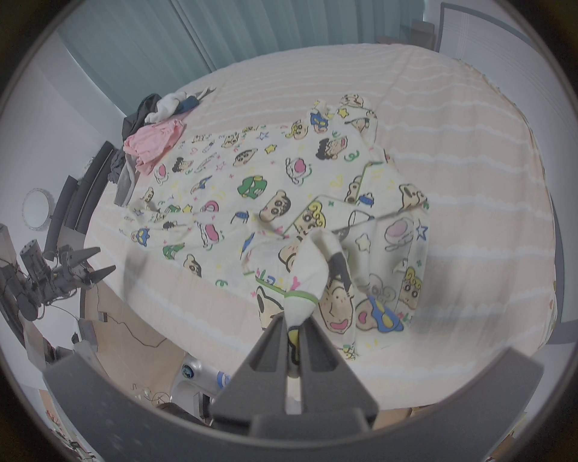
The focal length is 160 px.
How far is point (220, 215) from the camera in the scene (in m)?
0.221

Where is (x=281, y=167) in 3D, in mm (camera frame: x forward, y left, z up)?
(249, 12, 106)

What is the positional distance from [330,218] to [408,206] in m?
0.095

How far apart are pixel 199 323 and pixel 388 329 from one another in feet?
0.831

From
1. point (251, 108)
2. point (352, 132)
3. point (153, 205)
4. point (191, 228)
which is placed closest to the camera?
point (352, 132)

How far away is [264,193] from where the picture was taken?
9.53 inches

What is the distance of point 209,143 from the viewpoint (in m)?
0.329

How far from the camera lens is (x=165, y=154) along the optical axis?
39.6cm

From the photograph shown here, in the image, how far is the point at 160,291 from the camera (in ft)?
0.741

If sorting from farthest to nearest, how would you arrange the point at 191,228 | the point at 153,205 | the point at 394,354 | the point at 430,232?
the point at 153,205, the point at 191,228, the point at 430,232, the point at 394,354

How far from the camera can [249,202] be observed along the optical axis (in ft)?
0.793

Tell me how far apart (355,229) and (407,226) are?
0.228 feet

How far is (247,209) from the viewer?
0.779ft

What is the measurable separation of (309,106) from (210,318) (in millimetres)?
457

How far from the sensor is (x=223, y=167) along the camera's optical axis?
0.277 metres

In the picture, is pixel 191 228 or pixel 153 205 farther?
pixel 153 205

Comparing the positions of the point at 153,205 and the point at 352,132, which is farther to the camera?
the point at 153,205

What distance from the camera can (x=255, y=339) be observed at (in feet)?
0.560

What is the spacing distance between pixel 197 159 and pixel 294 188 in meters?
0.268

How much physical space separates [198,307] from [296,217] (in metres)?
0.198

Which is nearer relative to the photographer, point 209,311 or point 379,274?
point 379,274

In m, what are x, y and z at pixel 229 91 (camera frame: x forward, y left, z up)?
(0.462, 0.233, 0.549)

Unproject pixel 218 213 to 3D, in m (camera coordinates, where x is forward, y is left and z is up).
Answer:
(0.224, 0.107, 0.027)
